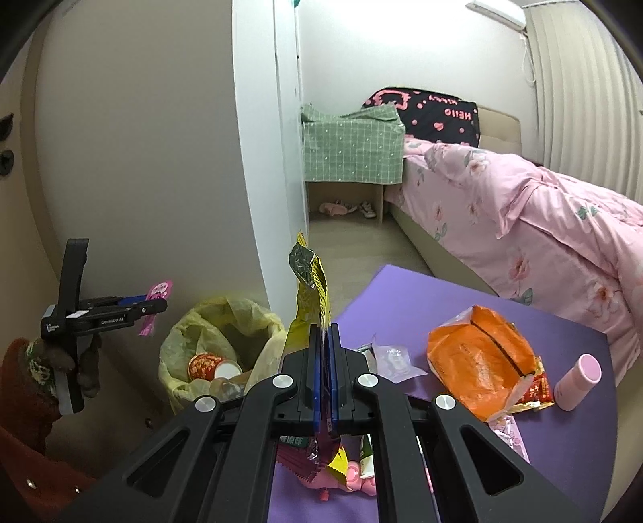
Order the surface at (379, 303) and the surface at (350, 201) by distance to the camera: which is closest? the surface at (379, 303)
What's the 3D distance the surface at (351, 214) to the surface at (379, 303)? 177.8 centimeters
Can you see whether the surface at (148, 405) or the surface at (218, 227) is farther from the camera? the surface at (148, 405)
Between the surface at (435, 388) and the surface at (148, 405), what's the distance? 83.3 centimeters
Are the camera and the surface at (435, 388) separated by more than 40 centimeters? no
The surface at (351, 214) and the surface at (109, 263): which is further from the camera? the surface at (351, 214)
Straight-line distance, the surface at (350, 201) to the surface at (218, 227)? 185.2 centimeters
